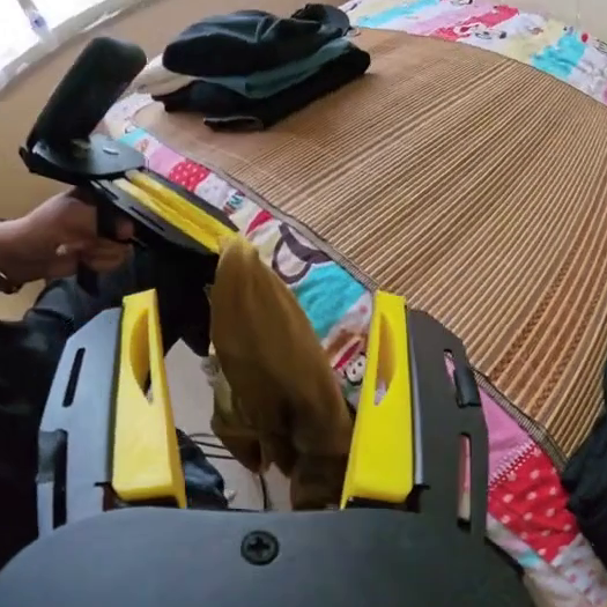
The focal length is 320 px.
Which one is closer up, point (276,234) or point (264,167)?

point (276,234)

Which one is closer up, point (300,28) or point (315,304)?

point (315,304)

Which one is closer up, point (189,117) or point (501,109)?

point (501,109)

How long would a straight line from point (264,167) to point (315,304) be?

~29.9 centimeters

